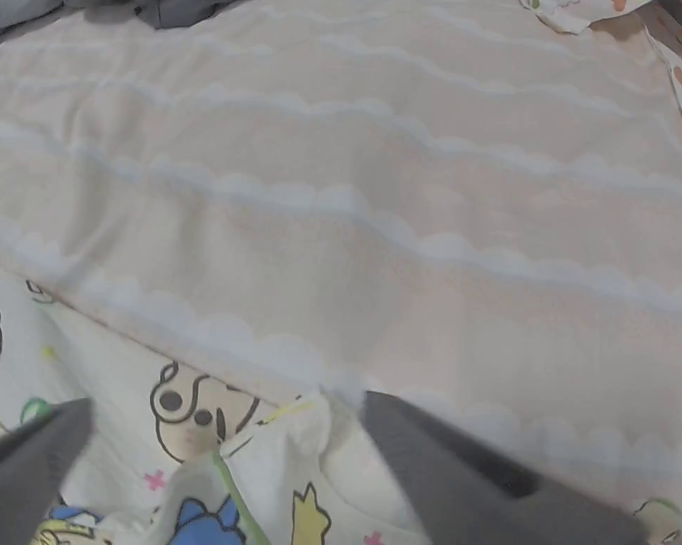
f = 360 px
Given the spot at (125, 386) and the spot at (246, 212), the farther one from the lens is the spot at (246, 212).
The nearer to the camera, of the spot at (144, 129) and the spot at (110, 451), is the spot at (110, 451).
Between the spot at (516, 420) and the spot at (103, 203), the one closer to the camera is the spot at (516, 420).
